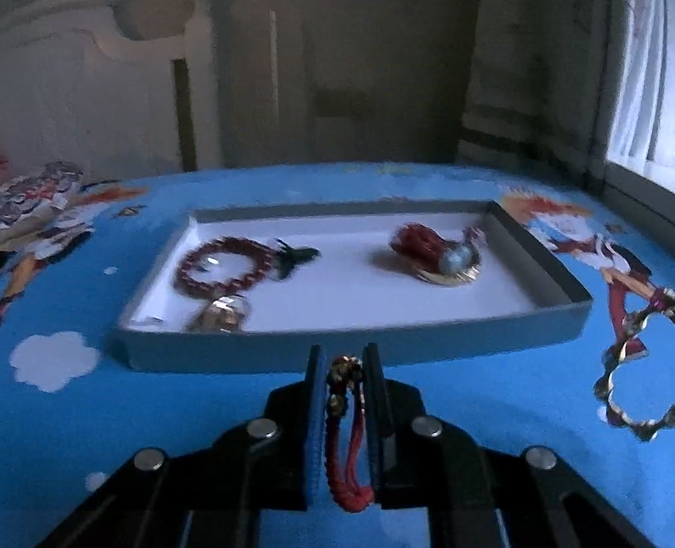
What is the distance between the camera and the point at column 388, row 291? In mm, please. Roughly 270 mm
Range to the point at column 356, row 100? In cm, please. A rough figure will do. Roughly 94 cm
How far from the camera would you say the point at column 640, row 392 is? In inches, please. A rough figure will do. Roughly 7 in
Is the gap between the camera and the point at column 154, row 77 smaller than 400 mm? No
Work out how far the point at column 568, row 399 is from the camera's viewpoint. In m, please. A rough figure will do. Roughly 0.18 m
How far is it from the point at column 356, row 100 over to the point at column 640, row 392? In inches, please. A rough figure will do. Roughly 38 in
